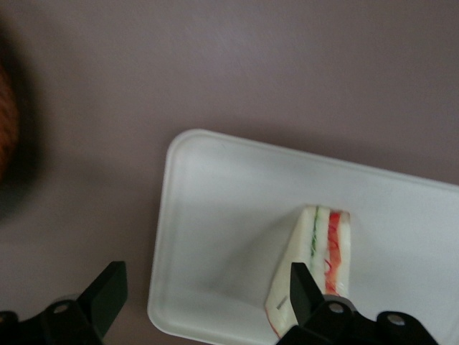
Question: I'd like the distance from the camera to the sandwich at pixel (322, 251). Use a full sentence.
Answer: Measured from the camera, the sandwich at pixel (322, 251) is 27.0 cm away.

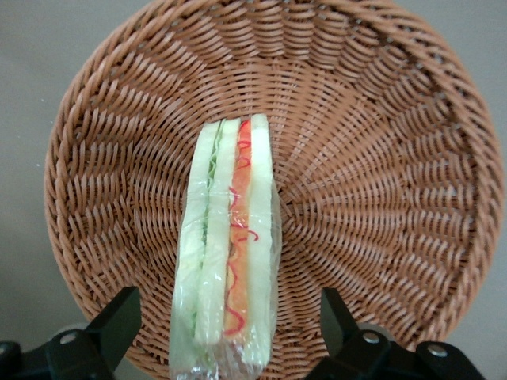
Question: I'd like the distance from the camera to the reddish-brown wicker basket at pixel (380, 157). Use a full sentence.
Answer: Measured from the camera, the reddish-brown wicker basket at pixel (380, 157) is 22.4 cm away.

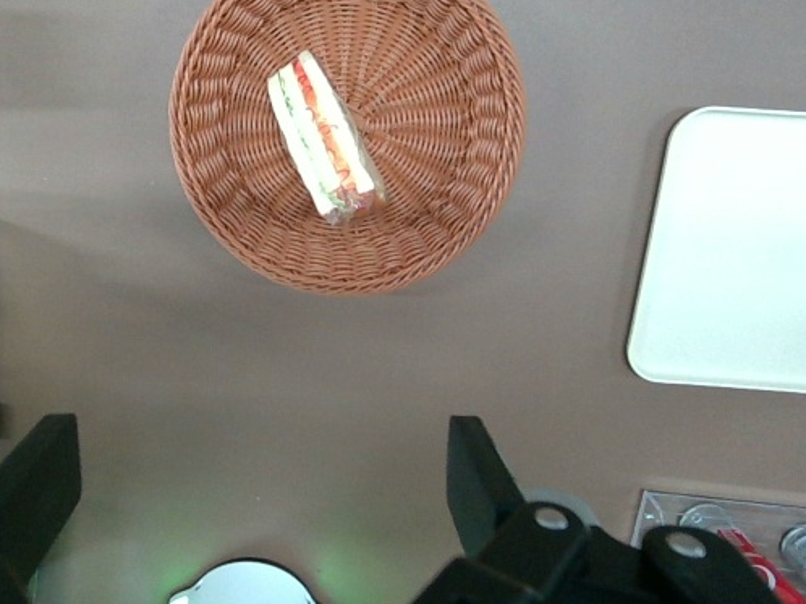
Question: I'd like the distance from the camera to the sandwich at pixel (321, 144). Use a full sentence.
Answer: Measured from the camera, the sandwich at pixel (321, 144) is 48.0 cm away.

